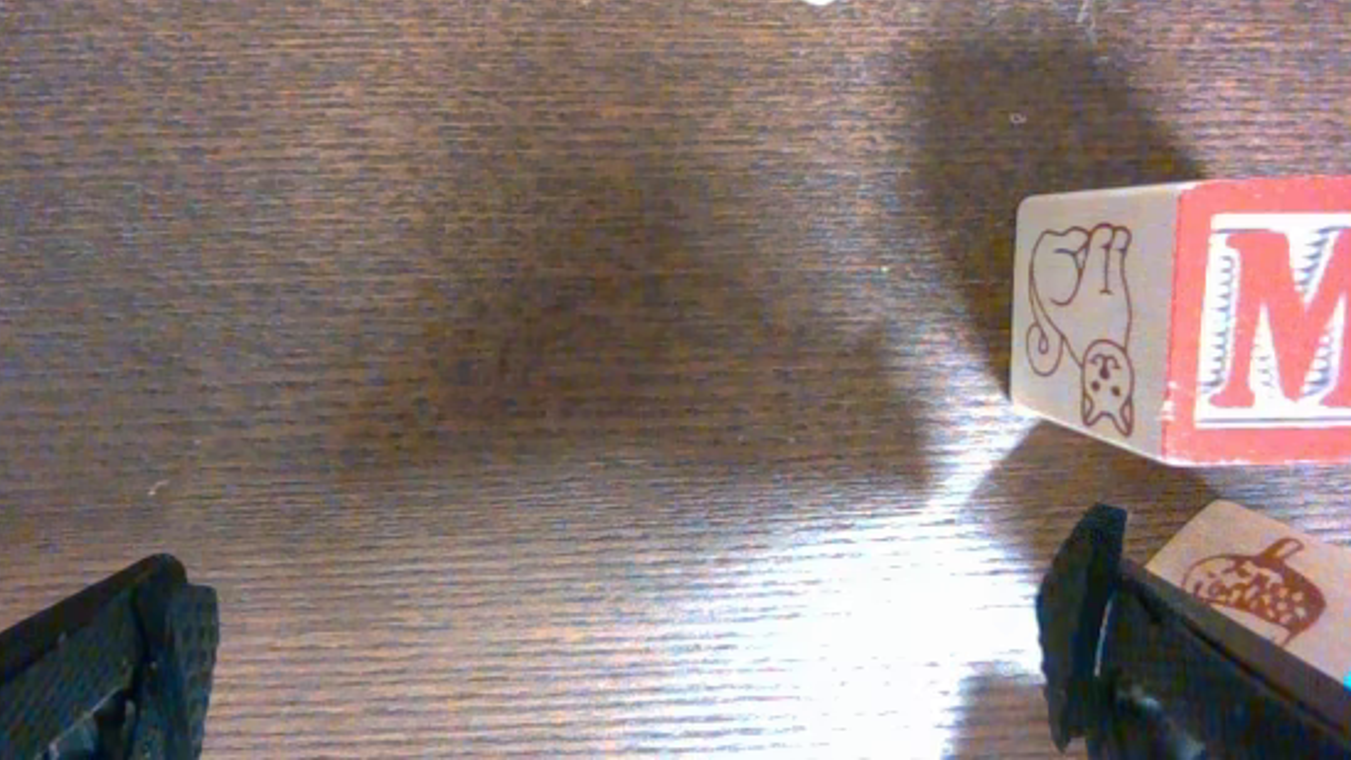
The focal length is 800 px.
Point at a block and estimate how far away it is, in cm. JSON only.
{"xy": [1199, 284], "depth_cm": 8.3}
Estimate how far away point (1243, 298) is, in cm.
8.4
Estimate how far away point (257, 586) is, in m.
0.116
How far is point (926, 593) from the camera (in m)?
0.119
